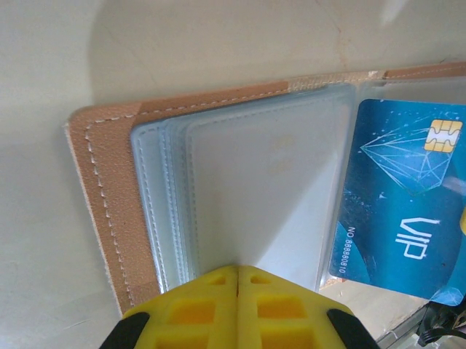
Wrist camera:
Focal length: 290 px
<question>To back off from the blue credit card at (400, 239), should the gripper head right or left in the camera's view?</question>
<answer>left</answer>
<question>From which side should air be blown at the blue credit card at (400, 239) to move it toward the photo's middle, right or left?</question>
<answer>right</answer>
